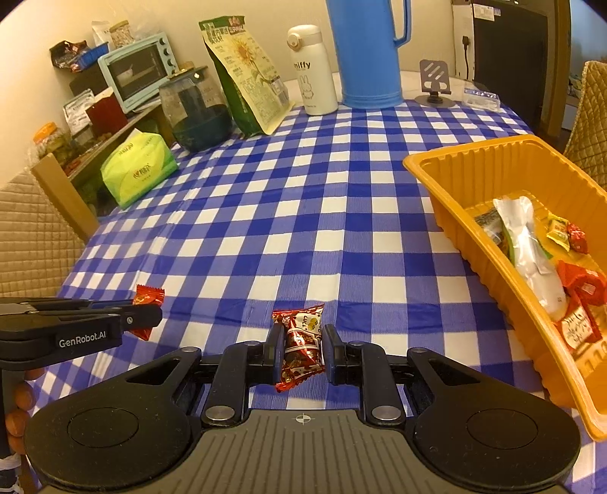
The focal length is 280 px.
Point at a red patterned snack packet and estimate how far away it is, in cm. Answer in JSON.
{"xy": [302, 344], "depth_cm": 13.1}
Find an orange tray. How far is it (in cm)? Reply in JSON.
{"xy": [470, 179], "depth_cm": 25.3}
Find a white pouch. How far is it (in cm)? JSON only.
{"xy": [531, 247], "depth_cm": 18.1}
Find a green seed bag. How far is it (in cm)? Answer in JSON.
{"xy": [243, 80], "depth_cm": 43.3}
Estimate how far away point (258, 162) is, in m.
0.423
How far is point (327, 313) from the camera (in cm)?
22.9
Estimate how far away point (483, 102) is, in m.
0.427
